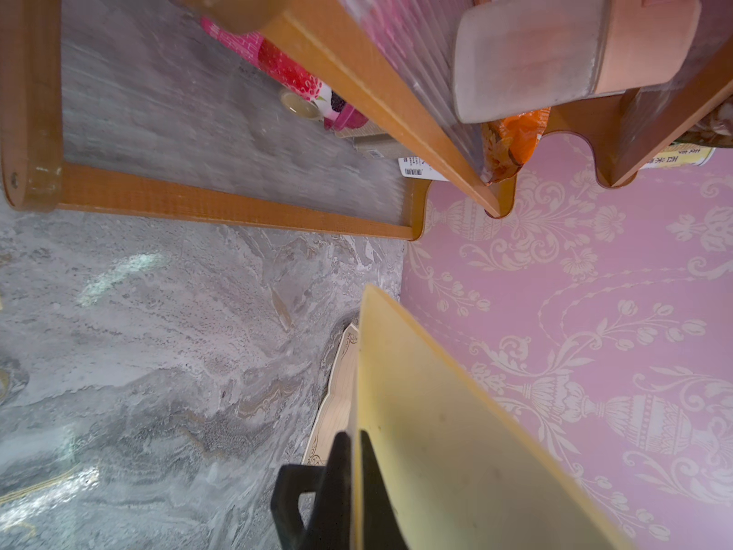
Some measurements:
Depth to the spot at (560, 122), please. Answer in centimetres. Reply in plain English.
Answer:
Close to 43.5cm.
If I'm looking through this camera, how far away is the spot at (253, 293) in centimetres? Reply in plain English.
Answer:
About 27.4cm from the camera.
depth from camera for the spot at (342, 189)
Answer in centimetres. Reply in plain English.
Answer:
I'd estimate 35.8cm.
